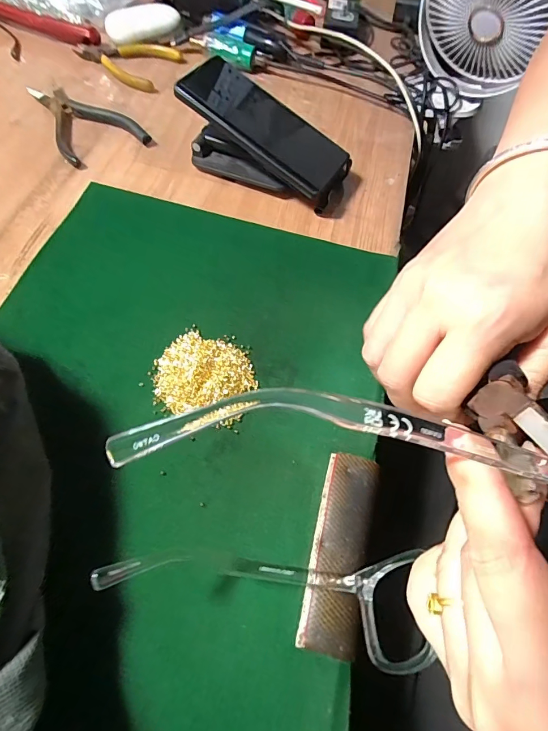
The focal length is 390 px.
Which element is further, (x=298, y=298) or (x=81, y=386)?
(x=298, y=298)

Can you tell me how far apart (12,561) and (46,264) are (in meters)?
0.248

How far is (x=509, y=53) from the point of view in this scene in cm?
43.4

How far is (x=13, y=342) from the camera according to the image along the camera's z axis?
306mm

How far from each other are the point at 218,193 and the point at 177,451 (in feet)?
0.864

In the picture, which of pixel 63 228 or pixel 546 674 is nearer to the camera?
pixel 546 674

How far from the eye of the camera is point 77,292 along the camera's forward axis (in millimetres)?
338

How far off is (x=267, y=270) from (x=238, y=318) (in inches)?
2.30

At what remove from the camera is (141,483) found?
0.881 ft

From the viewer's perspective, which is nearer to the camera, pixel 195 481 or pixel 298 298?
pixel 195 481

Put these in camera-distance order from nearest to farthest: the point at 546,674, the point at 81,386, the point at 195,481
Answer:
1. the point at 546,674
2. the point at 195,481
3. the point at 81,386

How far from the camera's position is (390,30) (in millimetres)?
567

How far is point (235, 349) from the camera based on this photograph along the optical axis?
31.4cm

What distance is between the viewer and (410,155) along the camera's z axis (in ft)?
1.468

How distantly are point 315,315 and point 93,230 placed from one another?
22.3 cm

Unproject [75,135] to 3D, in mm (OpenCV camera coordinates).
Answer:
(-214, -246, 422)

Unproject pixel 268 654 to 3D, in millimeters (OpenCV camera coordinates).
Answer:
(-3, 168, 229)

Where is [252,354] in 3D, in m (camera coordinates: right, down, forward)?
(-0.017, -0.009, 0.316)

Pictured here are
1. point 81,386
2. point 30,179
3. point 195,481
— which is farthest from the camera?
point 30,179

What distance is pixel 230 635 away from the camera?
0.234 meters

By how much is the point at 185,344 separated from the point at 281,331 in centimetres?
7.9

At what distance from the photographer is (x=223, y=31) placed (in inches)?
19.33

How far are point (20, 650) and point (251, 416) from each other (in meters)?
0.176
